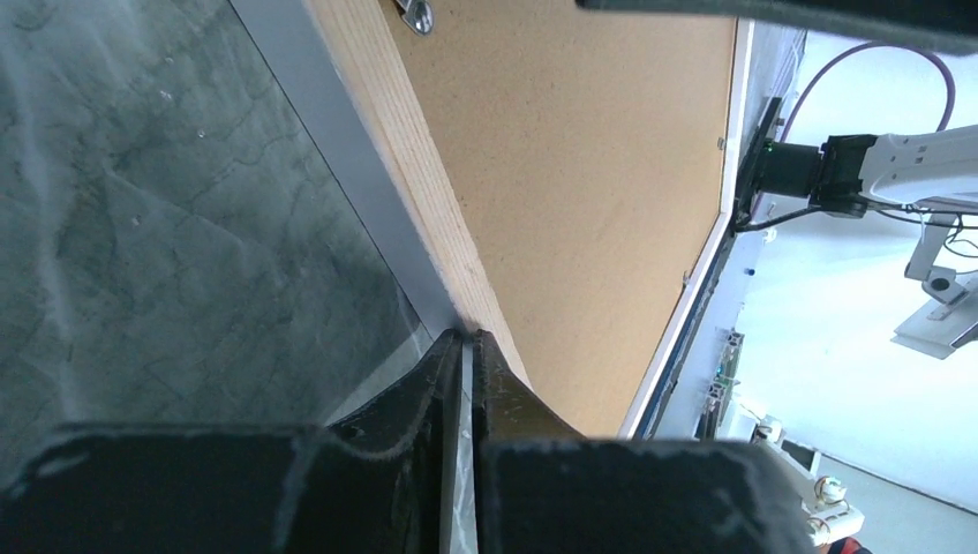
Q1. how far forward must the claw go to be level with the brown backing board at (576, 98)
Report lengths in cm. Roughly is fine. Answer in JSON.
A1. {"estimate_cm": 8}

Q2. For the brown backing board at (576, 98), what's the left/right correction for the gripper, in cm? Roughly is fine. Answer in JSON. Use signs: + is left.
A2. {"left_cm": -4}

